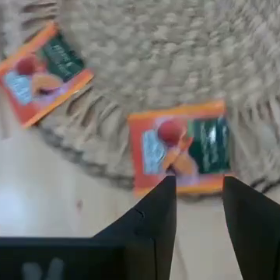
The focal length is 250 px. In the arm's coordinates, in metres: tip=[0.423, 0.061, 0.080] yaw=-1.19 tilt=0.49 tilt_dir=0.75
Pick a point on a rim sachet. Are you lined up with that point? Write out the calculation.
Rim sachet: pixel (179, 151)
Spot straight below the gripper: (210, 176)
Offset right in the image: about -0.022 m
Offset up in the image: about 0.018 m
Image right, in the arm's axes = (cos(yaw), sin(yaw)) = (cos(-1.19), sin(-1.19)) = (0.372, -0.928)
Image up, in the arm's axes = (-sin(yaw), cos(yaw)) = (0.928, 0.372)
Move = offset right * image right + offset up * image up = -0.022 * (0.372, -0.928) + 0.018 * (0.928, 0.372) = (0.009, 0.027) m
Goal = tip + move = (0.423, 0.061) + (0.009, 0.027) = (0.432, 0.088) m
Length of the move = sqrt(0.009^2 + 0.027^2) = 0.028 m
Lined up (within 0.02 m)? 0.028 >= 0.02, so no
